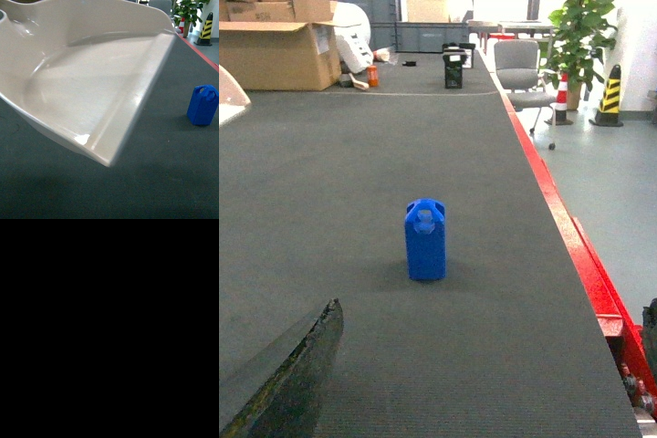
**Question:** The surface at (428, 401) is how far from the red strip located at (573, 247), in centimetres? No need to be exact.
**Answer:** 31cm.

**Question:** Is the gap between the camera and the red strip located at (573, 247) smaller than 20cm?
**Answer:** No.

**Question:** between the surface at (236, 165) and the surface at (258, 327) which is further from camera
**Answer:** The surface at (236, 165).

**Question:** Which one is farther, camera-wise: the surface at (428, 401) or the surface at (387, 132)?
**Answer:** The surface at (387, 132).

